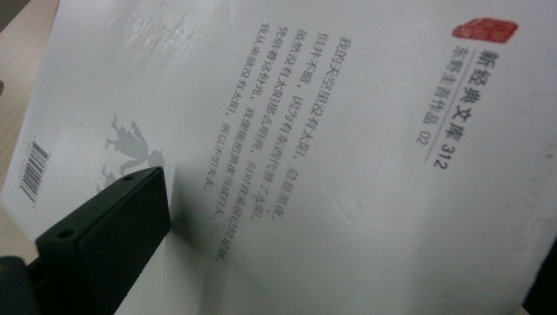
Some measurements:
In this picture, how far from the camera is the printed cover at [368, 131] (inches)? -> 2.6 inches
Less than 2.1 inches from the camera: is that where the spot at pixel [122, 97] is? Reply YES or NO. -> NO
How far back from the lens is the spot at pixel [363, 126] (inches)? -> 2.6 inches
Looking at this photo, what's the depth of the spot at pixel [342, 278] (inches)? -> 2.5 inches
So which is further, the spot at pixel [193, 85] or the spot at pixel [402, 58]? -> the spot at pixel [193, 85]
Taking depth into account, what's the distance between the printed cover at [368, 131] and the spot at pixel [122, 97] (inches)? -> 3.7 inches
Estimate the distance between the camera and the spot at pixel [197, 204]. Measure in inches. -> 3.3 inches
